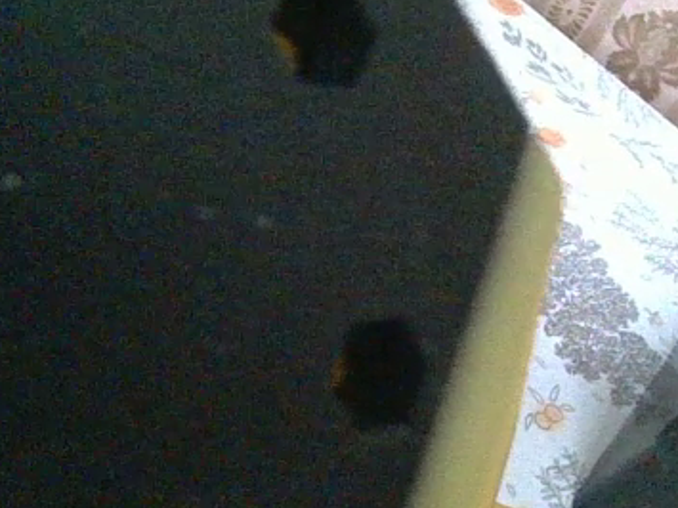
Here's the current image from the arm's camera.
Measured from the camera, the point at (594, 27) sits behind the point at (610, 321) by 16.0 cm.
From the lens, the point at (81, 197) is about 3.2 cm away.
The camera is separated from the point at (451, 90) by 4.2 cm.
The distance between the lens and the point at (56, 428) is 3.1 cm.
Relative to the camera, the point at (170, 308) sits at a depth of 3.4 cm.
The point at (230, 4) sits 3.5 cm from the camera.
